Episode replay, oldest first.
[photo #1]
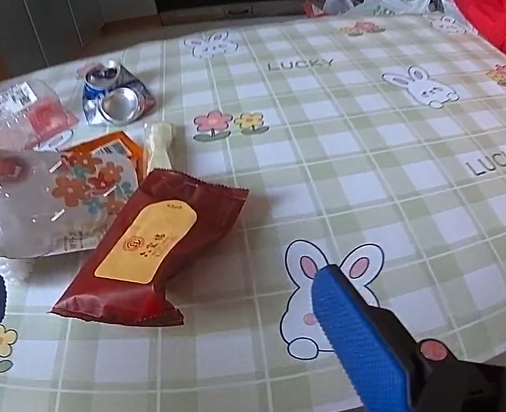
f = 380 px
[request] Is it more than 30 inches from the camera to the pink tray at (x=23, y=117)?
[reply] No
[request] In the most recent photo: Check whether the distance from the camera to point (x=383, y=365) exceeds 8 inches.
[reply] No
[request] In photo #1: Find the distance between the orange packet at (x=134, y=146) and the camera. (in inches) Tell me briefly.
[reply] 14.8 inches from the camera.
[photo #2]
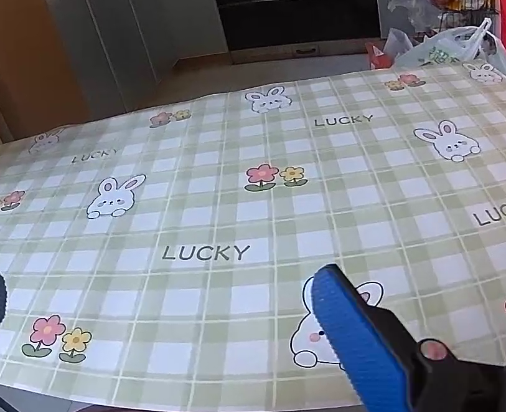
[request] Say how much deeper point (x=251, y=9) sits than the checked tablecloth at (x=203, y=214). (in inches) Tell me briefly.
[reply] Around 60.1 inches deeper.
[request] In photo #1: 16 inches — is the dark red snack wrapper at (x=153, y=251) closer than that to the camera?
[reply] Yes
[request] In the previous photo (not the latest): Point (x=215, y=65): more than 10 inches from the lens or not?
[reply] Yes
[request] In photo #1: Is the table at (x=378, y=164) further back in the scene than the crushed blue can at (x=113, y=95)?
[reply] No
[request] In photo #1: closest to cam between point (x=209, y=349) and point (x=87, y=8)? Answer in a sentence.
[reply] Point (x=209, y=349) is closer to the camera.
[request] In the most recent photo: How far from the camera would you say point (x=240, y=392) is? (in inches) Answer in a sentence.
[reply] That's 11.2 inches.
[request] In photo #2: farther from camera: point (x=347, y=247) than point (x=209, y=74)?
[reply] No
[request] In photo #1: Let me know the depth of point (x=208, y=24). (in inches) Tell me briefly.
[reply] 76.5 inches, roughly.
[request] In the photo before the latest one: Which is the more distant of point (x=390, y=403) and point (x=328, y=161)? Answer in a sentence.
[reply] It would be point (x=328, y=161).
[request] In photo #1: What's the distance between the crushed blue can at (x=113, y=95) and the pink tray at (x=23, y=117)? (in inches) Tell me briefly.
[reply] Best guess: 4.7 inches.
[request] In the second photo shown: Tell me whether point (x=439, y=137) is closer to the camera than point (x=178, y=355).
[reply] No
